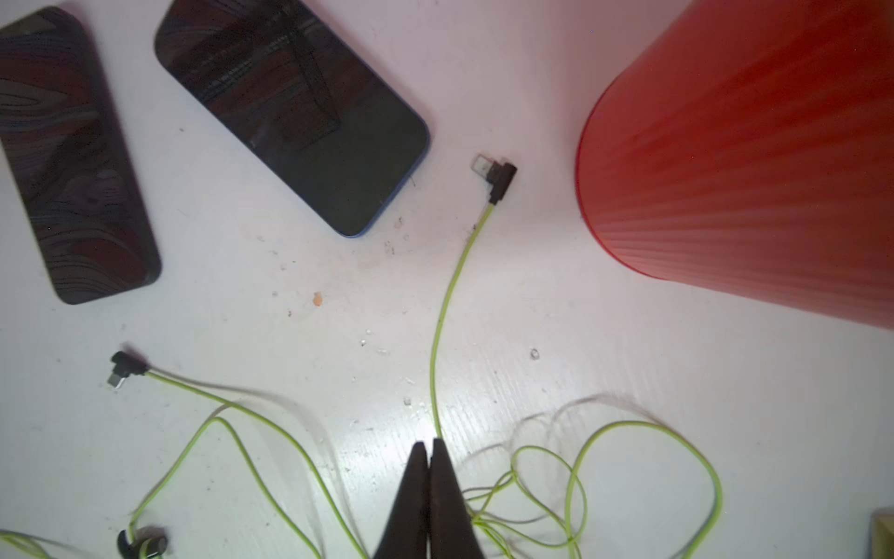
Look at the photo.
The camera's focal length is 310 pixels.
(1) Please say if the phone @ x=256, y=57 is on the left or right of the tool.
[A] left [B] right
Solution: A
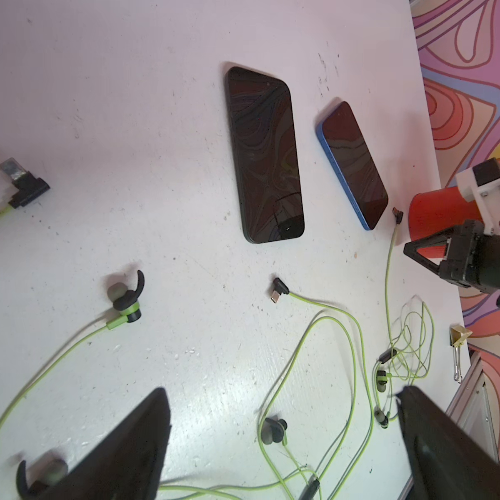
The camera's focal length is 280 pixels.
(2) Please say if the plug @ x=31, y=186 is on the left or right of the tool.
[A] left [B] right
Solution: A
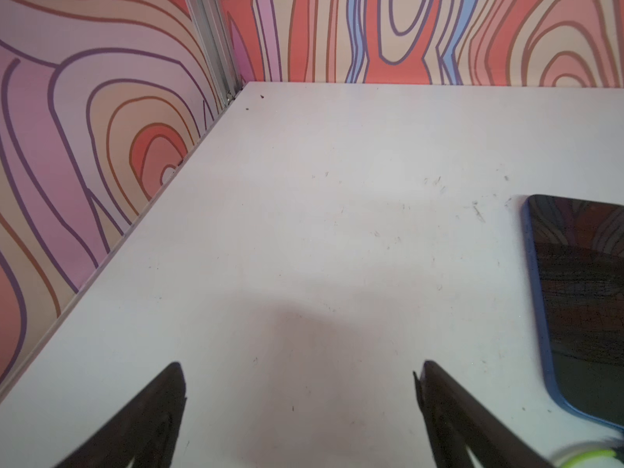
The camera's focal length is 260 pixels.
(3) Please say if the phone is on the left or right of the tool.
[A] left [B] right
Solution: B
